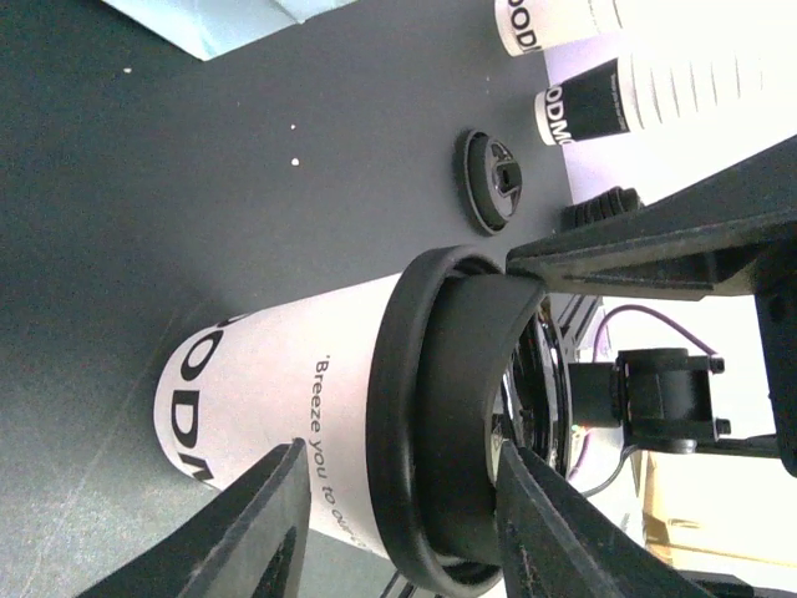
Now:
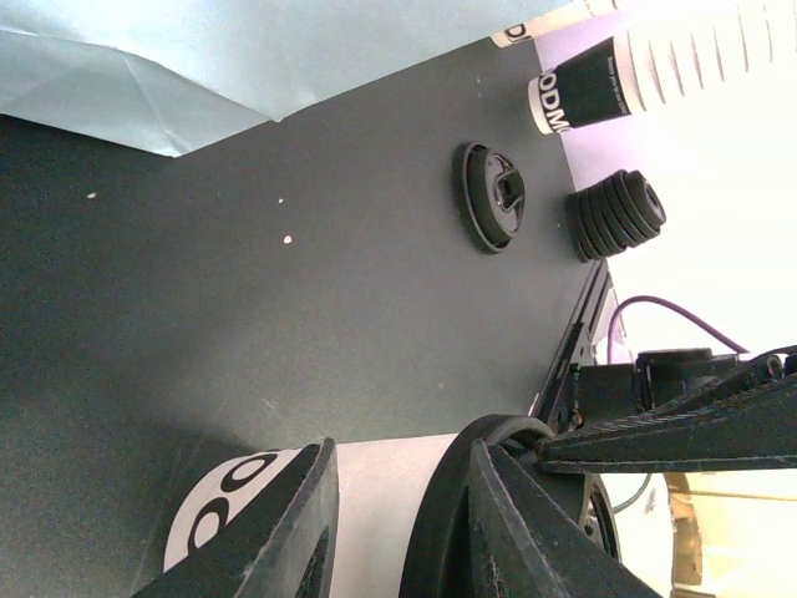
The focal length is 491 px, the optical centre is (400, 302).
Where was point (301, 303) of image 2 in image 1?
[301, 222]
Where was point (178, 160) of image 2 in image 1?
[206, 63]
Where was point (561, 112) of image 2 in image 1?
[564, 123]
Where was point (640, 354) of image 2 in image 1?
[620, 352]
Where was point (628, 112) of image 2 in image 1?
[627, 129]
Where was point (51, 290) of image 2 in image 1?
[81, 138]
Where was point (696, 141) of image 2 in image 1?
[691, 168]
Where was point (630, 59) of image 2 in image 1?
[632, 78]
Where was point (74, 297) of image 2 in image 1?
[100, 149]
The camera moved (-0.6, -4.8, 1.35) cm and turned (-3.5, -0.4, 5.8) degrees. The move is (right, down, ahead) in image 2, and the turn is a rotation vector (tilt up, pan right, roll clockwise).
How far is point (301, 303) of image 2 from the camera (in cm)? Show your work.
In image 1: (301, 222)
Lens distortion: small
With the camera's turn undone = (301, 222) rotated by (3.5, 0.4, -5.8) degrees = (294, 201)
Parallax in y = 201 - 303 = -102 px
Pixels from centre = 201 - 302 = -101 px
Depth = (focal length * move down - pixels from centre * move ahead) / parallax = (491 * (-4.8) - (-101) * 1.35) / (-102) = (-2356.8 - (-136.35)) / (-102) = -2220.45 / (-102) = 21.8 cm
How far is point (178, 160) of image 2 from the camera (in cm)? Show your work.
In image 1: (206, 63)
Lens distortion: small
With the camera's turn undone = (206, 63) rotated by (3.5, 0.4, -5.8) degrees = (179, 47)
Parallax in y = 47 - 160 = -113 px
Pixels from centre = 47 - 302 = -255 px
Depth = (focal length * move down - pixels from centre * move ahead) / parallax = (491 * (-4.8) - (-255) * 1.35) / (-113) = (-2356.8 - (-344.25)) / (-113) = -2012.55 / (-113) = 17.8 cm
